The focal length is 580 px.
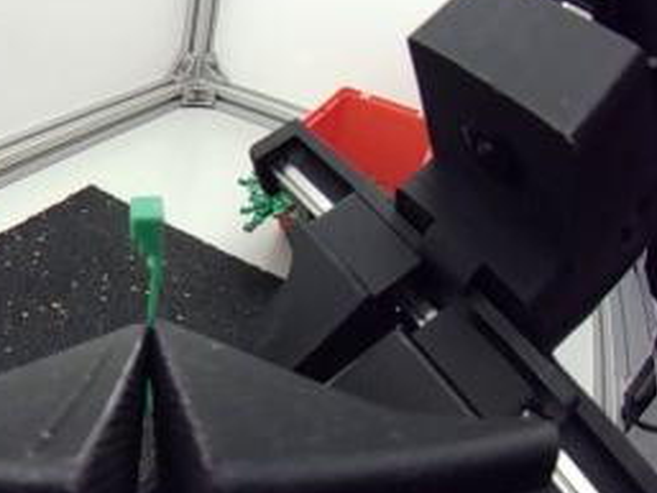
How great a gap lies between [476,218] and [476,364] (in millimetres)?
32

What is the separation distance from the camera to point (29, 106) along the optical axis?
61.6 centimetres

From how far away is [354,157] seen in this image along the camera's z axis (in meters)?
0.775

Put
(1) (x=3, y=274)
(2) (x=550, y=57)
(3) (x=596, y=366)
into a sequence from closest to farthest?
(2) (x=550, y=57), (1) (x=3, y=274), (3) (x=596, y=366)

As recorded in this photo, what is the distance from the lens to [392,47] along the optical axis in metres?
0.810

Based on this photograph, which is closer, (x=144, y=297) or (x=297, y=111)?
(x=144, y=297)

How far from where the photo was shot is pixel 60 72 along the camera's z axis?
64.3 cm

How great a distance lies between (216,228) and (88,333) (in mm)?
221

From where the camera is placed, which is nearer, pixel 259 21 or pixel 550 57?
pixel 550 57

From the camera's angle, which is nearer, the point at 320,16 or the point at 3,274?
the point at 3,274

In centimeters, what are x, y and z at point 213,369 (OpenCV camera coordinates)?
(-1.5, 1.7, 7.6)

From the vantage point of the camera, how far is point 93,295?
18.25 inches

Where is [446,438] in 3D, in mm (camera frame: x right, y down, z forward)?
(11, 16, 48)

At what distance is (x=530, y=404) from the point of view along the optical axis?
122mm

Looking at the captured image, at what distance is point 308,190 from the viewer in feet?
0.584

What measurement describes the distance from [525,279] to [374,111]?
25.33 inches

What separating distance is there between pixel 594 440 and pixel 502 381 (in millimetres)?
29

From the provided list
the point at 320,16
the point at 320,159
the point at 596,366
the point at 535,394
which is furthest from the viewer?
the point at 320,16

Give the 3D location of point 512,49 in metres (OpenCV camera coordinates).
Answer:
(0.035, -0.033, 0.097)

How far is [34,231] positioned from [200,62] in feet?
1.580

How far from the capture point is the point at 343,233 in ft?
0.484

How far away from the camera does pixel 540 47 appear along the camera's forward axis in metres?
0.095

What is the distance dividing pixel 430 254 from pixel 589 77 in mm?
57
